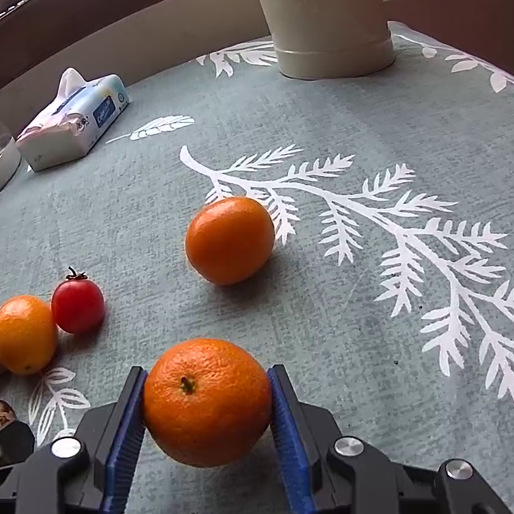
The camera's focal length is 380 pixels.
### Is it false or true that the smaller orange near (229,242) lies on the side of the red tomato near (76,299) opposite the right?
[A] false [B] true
A

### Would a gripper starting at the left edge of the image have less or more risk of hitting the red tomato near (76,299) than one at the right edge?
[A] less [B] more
B

